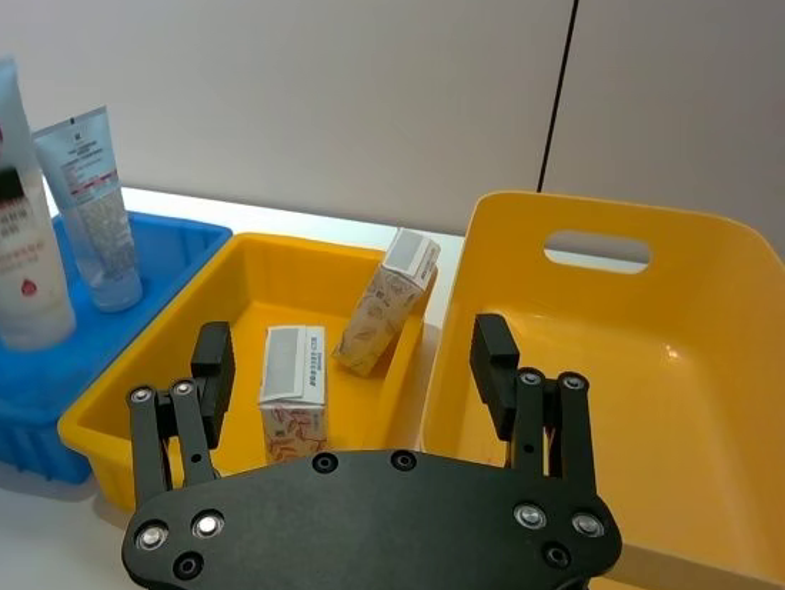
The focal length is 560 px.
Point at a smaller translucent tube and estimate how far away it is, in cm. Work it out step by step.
Pixel: (90, 203)
Edges: (69, 118), (108, 311)
Size in pixels = √((108 - 69)² + (311 - 118)²) = 197 px
Actual size ≈ 15.9 cm
Distance = focal length × actual size / size in pixels = 560 × 15.9 / 197 = 45.2 cm
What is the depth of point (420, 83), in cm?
51.2
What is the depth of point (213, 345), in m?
0.17
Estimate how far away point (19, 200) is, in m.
0.32
